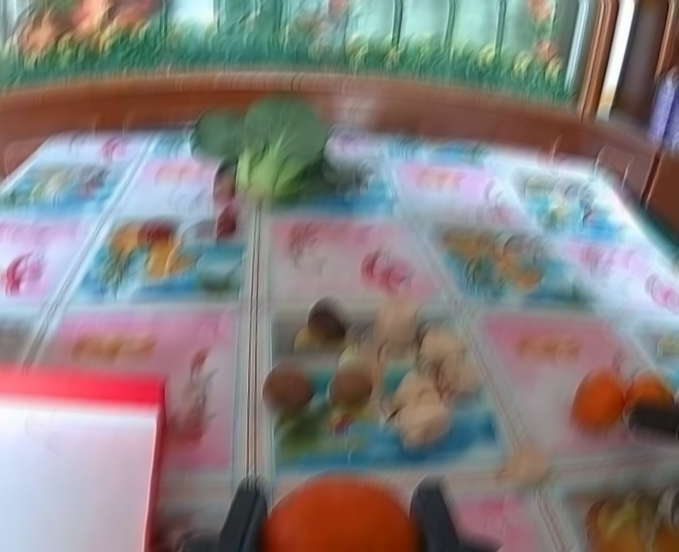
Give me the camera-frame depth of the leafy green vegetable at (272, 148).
48cm
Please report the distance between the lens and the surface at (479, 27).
136cm
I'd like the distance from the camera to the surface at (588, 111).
142cm
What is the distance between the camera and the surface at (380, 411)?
28cm
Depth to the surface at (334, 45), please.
130cm
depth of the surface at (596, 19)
130cm
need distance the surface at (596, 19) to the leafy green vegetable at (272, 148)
134cm
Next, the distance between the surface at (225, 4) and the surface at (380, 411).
127cm
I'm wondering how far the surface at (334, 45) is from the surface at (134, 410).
126cm
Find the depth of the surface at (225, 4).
123cm
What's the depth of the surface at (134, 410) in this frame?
25cm
